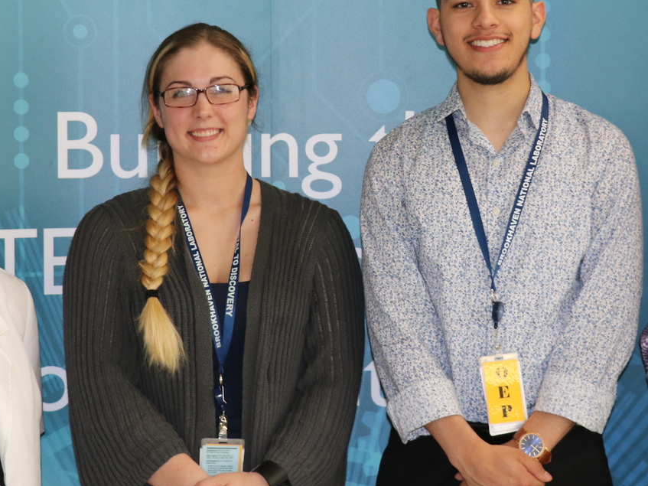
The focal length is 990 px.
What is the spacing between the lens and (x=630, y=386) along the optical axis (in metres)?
3.05

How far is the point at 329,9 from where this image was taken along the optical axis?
3.02 meters

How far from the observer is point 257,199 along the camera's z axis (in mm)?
2470

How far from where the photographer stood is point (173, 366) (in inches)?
90.2

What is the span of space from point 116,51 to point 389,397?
1.42 meters

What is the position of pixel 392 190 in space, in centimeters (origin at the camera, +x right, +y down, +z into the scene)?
(17, -13, 245)

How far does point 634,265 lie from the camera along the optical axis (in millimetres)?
2376

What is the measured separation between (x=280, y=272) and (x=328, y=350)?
22 centimetres

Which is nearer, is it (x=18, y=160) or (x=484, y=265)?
(x=484, y=265)

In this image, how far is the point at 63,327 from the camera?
8.63ft

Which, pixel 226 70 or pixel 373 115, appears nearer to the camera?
pixel 226 70

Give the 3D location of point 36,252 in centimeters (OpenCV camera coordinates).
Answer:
(-88, 3, 309)

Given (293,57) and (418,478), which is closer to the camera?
(418,478)

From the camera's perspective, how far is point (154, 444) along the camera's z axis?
88.6 inches

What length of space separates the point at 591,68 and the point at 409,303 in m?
1.11

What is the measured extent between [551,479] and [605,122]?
2.88ft

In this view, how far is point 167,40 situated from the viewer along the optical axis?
241 centimetres

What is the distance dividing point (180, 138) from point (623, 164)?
3.54ft

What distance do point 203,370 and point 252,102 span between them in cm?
65

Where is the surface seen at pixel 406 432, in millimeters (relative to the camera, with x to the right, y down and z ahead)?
(192, 435, 2311)

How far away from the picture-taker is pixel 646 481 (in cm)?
306
